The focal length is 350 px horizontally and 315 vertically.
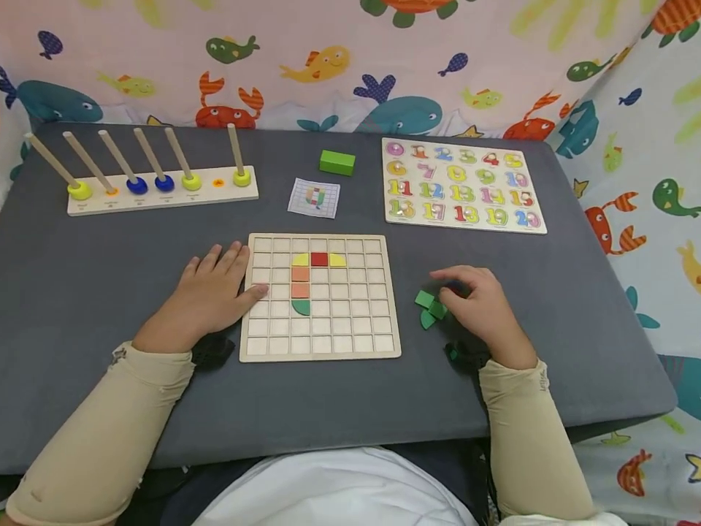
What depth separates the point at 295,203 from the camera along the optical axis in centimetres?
61.6

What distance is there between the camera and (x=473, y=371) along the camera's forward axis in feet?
1.618

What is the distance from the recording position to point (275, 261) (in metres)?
0.552

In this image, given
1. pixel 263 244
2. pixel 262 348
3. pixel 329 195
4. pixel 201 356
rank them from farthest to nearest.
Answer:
pixel 329 195
pixel 263 244
pixel 262 348
pixel 201 356

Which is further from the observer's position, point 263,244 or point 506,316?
point 263,244

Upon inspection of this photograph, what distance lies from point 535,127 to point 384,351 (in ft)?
2.079

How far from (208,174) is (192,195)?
53mm

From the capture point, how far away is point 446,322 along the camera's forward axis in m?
0.538

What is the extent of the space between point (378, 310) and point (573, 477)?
31.5 centimetres

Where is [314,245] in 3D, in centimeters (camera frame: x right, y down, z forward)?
(-5.9, -3.2, 57.6)

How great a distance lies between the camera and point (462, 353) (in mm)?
492

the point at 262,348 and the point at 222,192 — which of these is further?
the point at 222,192

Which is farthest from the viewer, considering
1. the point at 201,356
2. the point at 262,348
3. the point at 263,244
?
the point at 263,244

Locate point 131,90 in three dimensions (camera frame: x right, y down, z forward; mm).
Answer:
(-375, -327, 600)

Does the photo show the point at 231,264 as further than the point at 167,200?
No

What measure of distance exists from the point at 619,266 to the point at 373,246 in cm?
43.8

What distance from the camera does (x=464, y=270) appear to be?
0.514m

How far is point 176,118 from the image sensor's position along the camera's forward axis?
0.672 meters

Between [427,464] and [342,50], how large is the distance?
0.719 meters

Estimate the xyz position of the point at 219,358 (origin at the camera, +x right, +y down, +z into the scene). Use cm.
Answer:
(-16.8, 13.7, 45.3)

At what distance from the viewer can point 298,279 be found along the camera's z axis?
1.777ft

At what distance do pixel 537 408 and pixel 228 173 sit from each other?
60.0 centimetres

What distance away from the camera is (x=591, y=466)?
0.647m
